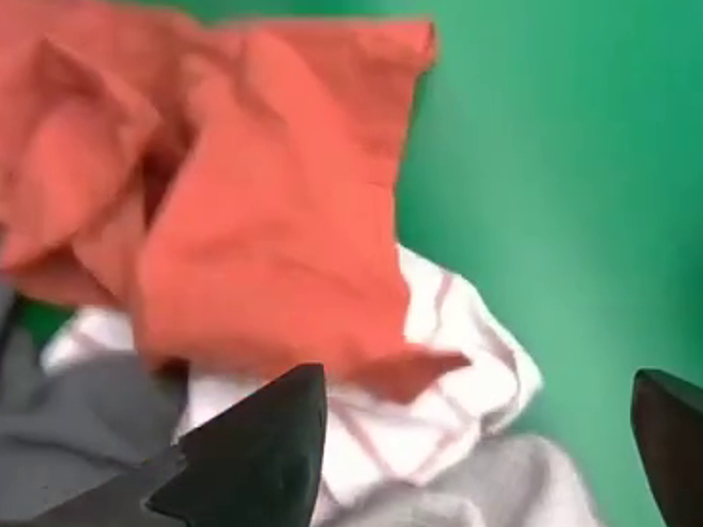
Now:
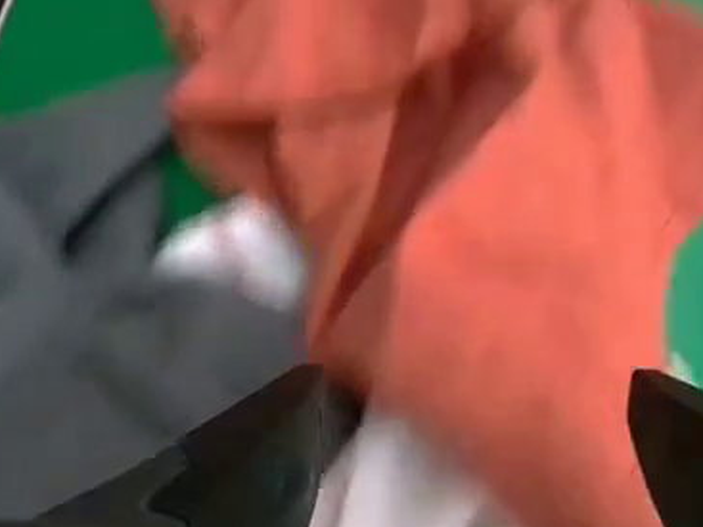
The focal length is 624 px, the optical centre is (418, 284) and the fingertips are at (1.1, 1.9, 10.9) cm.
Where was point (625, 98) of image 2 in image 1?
[295, 98]
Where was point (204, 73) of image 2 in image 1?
[11, 239]
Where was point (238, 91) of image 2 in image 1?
[37, 238]
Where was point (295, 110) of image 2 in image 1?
[79, 230]
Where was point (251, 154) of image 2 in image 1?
[69, 274]
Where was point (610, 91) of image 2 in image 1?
[278, 100]
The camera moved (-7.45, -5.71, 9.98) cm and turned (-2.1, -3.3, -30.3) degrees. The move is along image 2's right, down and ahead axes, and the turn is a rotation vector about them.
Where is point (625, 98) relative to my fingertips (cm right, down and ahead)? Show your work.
Match in image 1: (295, 98)
Lens distortion: small
Corrected for the turn = (295, 98) rotated by (2.1, 3.3, 30.3) degrees = (446, 47)
Disparity in x = 446 - 625 = -179 px
Pixels from centre = 446 - 418 = 28 px
Depth = (focal length * move right - pixels from centre * move ahead) / disparity = (624 * (-7.45) - 28 * 9.98) / (-179) = (-4648.8 - 279.44) / (-179) = -4928.24 / (-179) = 27.5 cm
Right of the camera = (x - centre x) * depth / focal length = (625 - 418) * 27.5 / 624 = 9.1 cm
Down from the camera = (y - centre y) * depth / focal length = (98 - 284) * 27.5 / 624 = -8.2 cm
Offset = (right, down, depth) - fingertips = (9.1, -8.2, 27.5) - (1.1, 1.9, 10.9) = (8.0, -10.1, 16.6) cm
Between the fingers? no
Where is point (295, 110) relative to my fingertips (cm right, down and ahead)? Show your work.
Match in image 1: (79, 230)
Lens distortion: small
Corrected for the turn = (79, 230) rotated by (2.1, 3.3, 30.3) degrees = (197, 58)
Disparity in x = 197 - 295 = -98 px
Pixels from centre = 197 - 418 = -221 px
Depth = (focal length * move right - pixels from centre * move ahead) / disparity = (624 * (-7.45) - (-221) * 9.98) / (-98) = (-4648.8 - (-2205.58)) / (-98) = -2443.22 / (-98) = 24.9 cm
Right of the camera = (x - centre x) * depth / focal length = (295 - 418) * 24.9 / 624 = -4.9 cm
Down from the camera = (y - centre y) * depth / focal length = (110 - 284) * 24.9 / 624 = -6.9 cm
Offset = (right, down, depth) - fingertips = (-4.9, -6.9, 24.9) - (1.1, 1.9, 10.9) = (-6.0, -8.8, 14.0) cm
Between the fingers? no
